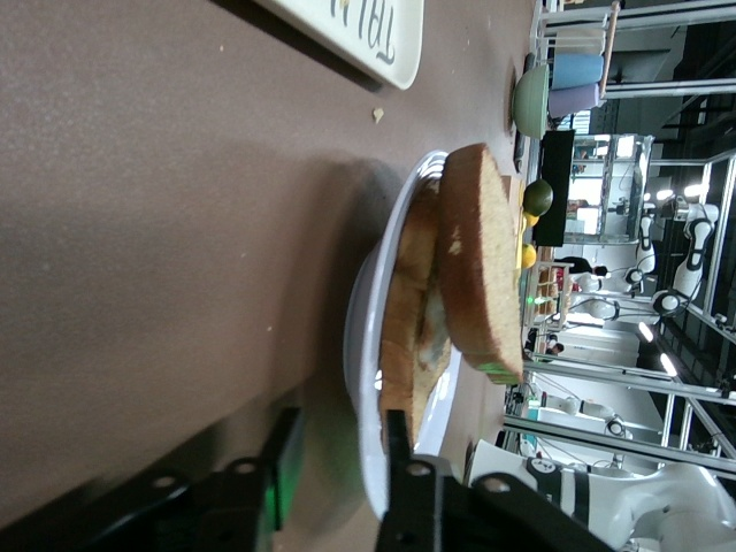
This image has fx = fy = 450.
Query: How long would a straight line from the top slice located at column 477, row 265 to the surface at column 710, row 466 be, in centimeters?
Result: 142.2 cm
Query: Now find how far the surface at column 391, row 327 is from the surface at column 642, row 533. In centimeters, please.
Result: 68.8 cm
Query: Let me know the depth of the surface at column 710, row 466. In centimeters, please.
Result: 119.5 cm
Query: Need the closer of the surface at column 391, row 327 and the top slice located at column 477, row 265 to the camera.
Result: The top slice located at column 477, row 265
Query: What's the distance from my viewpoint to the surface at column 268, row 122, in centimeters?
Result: 16.1 cm
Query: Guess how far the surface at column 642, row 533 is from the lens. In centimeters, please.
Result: 66.0 cm
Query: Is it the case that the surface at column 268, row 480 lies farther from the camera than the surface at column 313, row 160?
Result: No
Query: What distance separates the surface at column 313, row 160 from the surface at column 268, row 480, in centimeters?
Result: 12.8 cm
